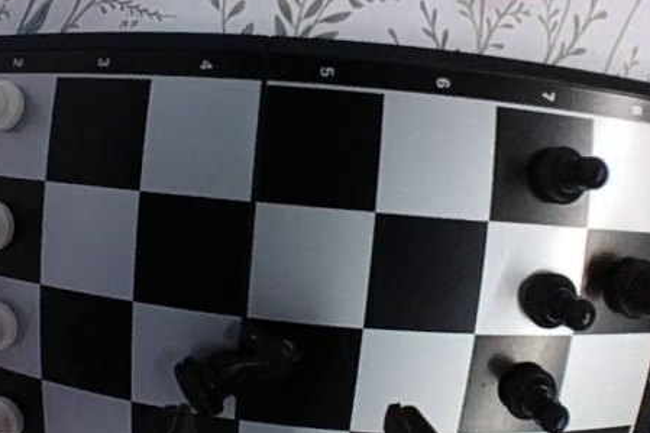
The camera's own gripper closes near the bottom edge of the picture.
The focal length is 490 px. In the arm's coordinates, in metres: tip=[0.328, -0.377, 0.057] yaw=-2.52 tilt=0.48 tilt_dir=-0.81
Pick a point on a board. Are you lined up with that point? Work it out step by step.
Board: at (329, 193)
Where the gripper would land: (300, 371)
Error right in the image ~ 0.008 m
Error up in the image ~ 0.049 m
Image right, in the arm's axes = (cos(yaw), sin(yaw)) = (cos(-2.52), sin(-2.52)) = (-0.813, -0.582)
Image up, in the arm's axes = (-sin(yaw), cos(yaw)) = (0.582, -0.813)
Move = error right * image right + error up * image up = 0.008 * (-0.813, -0.582) + 0.049 * (0.582, -0.813) = (0.022, -0.044) m
Target = tip + move = (0.328, -0.377) + (0.022, -0.044) = (0.350, -0.421) m
Length of the move = sqrt(0.022**2 + (-0.044)**2) = 0.049 m
Lined up (within 0.02 m)? 0.049 >= 0.02, so no
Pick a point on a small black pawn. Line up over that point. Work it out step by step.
Small black pawn: at (547, 297)
Where the gripper would land: (300, 371)
Error right in the image ~ 0.067 m
Error up in the image ~ 0.020 m
Image right, in the arm's axes = (cos(yaw), sin(yaw)) = (cos(-2.52), sin(-2.52)) = (-0.813, -0.582)
Image up, in the arm's axes = (-sin(yaw), cos(yaw)) = (0.582, -0.813)
Move = error right * image right + error up * image up = 0.067 * (-0.813, -0.582) + 0.020 * (0.582, -0.813) = (-0.043, -0.055) m
Target = tip + move = (0.328, -0.377) + (-0.043, -0.055) = (0.285, -0.432) m
Length of the move = sqrt((-0.043)**2 + (-0.055)**2) = 0.070 m
Already lined up (within 0.02 m)? 0.070 >= 0.02, so no
